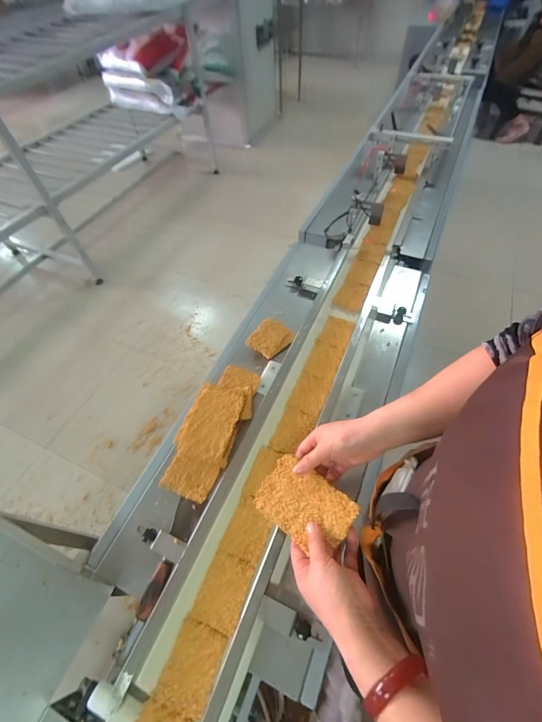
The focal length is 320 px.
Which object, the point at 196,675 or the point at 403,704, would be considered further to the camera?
the point at 196,675

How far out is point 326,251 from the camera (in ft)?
2.932

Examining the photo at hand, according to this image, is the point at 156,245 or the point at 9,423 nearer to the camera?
the point at 9,423

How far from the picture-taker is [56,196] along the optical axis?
5.172 ft

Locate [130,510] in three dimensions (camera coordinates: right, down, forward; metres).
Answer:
(-0.239, 0.255, 0.553)

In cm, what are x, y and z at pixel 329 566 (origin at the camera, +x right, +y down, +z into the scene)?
(6.7, 23.6, 37.3)

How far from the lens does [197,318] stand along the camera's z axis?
67.04 inches

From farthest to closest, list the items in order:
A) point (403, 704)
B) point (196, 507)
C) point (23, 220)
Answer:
point (23, 220) > point (196, 507) > point (403, 704)

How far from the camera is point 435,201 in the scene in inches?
40.82

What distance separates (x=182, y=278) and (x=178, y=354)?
475mm

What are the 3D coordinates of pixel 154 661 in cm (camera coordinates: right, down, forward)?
(-15.7, 40.4, 43.6)

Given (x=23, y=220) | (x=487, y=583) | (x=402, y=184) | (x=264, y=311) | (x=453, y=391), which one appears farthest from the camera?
(x=23, y=220)

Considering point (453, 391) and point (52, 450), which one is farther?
point (52, 450)

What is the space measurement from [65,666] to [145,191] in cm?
197.9

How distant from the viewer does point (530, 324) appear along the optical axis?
35.8 centimetres

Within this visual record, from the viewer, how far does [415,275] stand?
2.757 feet

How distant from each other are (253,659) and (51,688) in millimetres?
275

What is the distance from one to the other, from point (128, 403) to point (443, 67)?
2.163m

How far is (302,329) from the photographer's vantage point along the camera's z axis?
2.383ft

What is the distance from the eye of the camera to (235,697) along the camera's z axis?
419 mm

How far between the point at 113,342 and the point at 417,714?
167.1 centimetres

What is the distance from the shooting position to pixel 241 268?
1896mm

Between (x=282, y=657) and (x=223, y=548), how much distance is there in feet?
0.510
